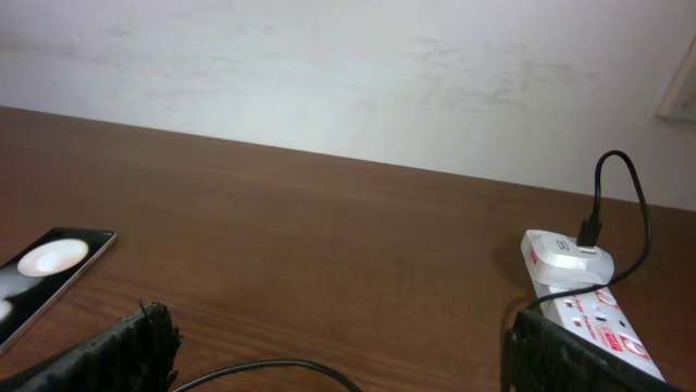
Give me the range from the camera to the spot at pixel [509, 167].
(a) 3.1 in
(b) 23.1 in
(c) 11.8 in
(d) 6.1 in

(b)

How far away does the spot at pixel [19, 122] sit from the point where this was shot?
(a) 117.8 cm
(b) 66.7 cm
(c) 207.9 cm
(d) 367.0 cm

(b)

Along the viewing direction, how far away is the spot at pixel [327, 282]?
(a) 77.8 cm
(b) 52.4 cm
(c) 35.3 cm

(c)

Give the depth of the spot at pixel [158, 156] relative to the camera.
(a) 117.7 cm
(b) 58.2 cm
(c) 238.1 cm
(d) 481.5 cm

(b)

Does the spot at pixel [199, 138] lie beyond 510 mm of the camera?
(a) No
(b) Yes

(b)

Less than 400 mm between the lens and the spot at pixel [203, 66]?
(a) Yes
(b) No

(b)

